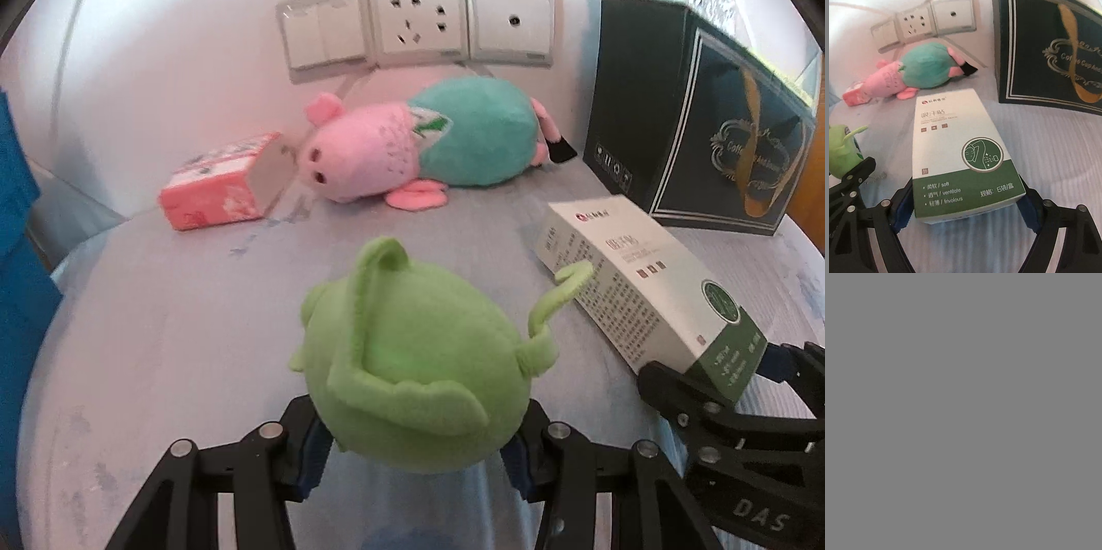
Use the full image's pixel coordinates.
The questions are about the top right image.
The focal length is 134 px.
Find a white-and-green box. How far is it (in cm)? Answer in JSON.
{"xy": [960, 156], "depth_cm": 10.0}
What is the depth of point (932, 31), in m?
0.226
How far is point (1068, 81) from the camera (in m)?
0.155
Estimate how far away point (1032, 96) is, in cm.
19.5
